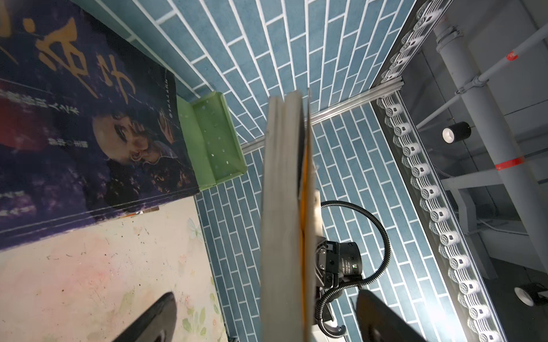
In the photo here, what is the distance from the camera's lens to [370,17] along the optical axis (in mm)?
467

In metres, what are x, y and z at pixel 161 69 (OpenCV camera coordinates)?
(-0.132, -0.109, 0.230)

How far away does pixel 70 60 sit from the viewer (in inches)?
5.23

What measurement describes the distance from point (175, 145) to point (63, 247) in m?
0.365

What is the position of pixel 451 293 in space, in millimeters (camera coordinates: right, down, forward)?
(613, 396, 669)

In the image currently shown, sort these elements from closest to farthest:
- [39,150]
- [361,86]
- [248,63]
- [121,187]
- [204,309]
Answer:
[39,150], [121,187], [248,63], [204,309], [361,86]

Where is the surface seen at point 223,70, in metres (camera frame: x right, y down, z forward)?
(-0.118, -0.213, 0.460)

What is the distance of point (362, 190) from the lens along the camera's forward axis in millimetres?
779

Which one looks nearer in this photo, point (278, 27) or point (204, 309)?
point (278, 27)

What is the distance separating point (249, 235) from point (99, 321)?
54.2cm

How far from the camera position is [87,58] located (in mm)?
145

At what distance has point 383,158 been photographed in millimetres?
782

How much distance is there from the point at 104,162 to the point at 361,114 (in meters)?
0.863

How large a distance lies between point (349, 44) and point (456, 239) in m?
0.705

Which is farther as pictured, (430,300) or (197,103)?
(430,300)

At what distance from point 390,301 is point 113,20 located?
3.346 ft

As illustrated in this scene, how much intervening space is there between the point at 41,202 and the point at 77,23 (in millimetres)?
125

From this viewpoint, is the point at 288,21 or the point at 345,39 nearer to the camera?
the point at 288,21

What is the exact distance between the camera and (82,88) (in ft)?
0.449

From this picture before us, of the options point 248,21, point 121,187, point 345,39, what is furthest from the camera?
point 345,39

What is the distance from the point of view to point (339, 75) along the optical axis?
64.2cm

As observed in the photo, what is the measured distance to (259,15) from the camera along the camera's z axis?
1.223 ft

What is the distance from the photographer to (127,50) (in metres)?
0.185
